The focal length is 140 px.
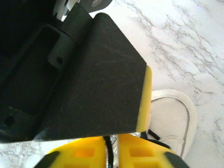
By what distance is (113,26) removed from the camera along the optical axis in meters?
0.064

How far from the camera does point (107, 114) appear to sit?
0.055 metres

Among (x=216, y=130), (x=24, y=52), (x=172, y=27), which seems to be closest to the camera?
(x=24, y=52)

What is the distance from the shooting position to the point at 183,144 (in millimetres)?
138

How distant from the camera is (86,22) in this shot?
6.3 cm

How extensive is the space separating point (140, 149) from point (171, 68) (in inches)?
7.95

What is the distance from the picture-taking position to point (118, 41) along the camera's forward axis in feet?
0.209

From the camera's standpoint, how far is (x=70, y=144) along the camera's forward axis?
0.235 feet

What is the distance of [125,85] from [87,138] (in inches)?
1.56

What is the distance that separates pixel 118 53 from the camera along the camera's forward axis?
6.2 cm

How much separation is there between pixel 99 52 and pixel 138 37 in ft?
0.823

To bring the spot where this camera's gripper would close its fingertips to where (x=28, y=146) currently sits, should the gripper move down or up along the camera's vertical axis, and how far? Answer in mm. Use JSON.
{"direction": "down", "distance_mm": 46}

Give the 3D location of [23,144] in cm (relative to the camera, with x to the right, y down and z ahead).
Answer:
(-11.9, 8.0, 18.4)

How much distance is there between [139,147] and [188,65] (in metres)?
0.222

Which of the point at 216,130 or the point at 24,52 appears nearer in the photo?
the point at 24,52

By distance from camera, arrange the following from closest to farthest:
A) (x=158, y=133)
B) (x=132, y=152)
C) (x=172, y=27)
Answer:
1. (x=132, y=152)
2. (x=158, y=133)
3. (x=172, y=27)

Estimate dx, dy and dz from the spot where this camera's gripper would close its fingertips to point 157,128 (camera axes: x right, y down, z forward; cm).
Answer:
(4.6, 0.8, 4.7)

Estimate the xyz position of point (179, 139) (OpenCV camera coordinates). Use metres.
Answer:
(0.067, 0.055, 0.137)

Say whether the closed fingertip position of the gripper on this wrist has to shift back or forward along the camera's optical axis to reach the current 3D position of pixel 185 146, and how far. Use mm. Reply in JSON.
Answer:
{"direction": "forward", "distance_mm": 45}

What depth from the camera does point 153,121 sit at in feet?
0.476

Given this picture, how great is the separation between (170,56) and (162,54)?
14mm

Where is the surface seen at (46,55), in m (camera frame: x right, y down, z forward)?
(-0.025, -0.011, 0.053)

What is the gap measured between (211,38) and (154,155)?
0.311 m

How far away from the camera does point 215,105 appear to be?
0.206 meters

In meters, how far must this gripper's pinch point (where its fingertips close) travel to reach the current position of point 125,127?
0.040

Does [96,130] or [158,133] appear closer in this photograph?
[96,130]

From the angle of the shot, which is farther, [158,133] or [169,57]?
[169,57]
